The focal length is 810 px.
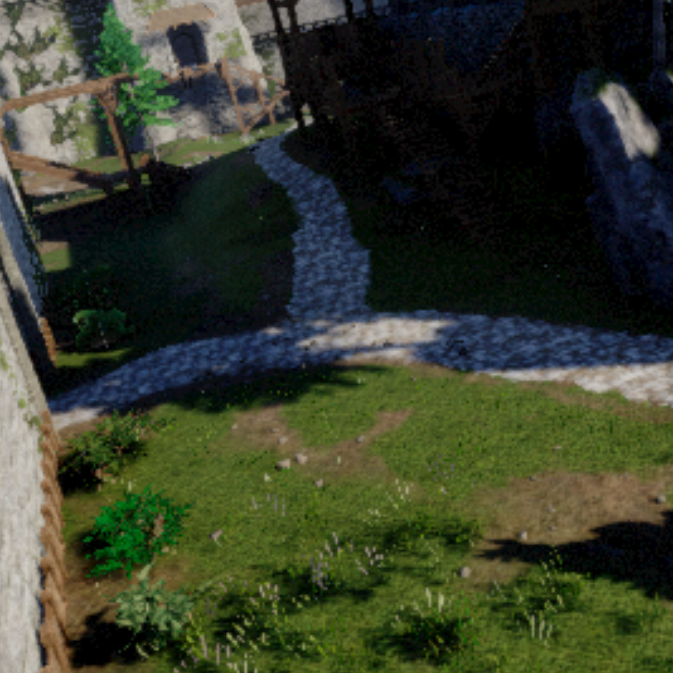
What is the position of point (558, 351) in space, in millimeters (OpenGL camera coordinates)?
(5721, -333, -20496)

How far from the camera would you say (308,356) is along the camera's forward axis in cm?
2378

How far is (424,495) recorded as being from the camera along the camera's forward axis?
1639 centimetres

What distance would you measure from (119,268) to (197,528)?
22.6 m

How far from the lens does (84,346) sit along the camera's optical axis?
28394 mm

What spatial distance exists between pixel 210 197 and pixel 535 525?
30245 mm

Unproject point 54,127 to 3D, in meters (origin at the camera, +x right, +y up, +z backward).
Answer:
(-23.78, 17.94, -68.40)

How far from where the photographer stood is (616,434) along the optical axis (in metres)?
16.7

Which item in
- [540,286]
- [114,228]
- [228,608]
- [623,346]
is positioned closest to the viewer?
[228,608]

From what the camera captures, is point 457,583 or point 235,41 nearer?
point 457,583

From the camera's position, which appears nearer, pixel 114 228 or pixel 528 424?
pixel 528 424

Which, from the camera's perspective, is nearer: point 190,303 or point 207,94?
point 190,303

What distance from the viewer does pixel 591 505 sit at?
14885 mm

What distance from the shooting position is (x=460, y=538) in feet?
48.1

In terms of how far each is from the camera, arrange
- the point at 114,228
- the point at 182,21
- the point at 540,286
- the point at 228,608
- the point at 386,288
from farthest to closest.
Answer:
the point at 182,21 > the point at 114,228 > the point at 386,288 > the point at 540,286 > the point at 228,608

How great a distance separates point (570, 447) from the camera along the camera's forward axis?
16.6 m

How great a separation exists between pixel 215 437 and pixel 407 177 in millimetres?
15713

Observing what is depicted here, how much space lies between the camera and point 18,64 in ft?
217

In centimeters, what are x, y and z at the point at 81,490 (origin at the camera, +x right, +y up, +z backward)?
(-593, -353, -1981)

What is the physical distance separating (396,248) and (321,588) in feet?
56.8

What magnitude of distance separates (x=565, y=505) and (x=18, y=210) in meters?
27.0

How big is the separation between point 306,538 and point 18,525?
204 inches

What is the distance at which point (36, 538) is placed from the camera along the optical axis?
16308 millimetres
